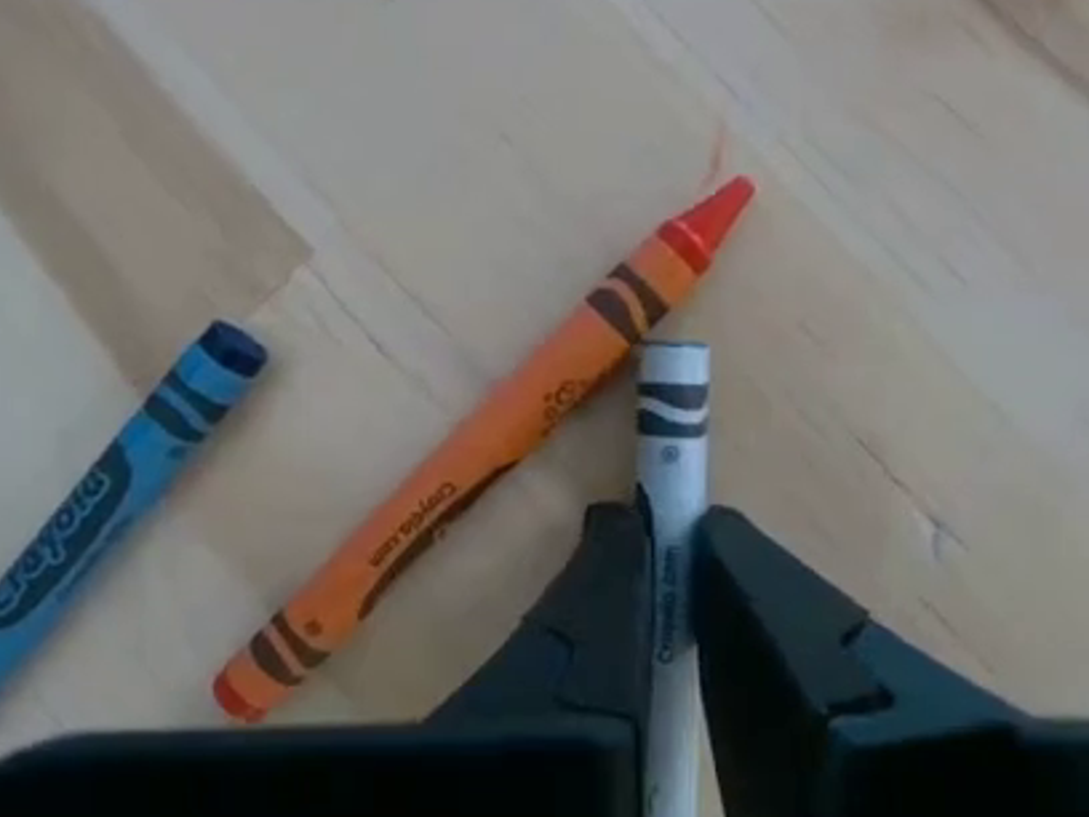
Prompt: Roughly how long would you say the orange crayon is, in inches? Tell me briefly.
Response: Roughly 3.7 inches at its longest.

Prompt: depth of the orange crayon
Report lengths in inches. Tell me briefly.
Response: It's about 4.2 inches away.

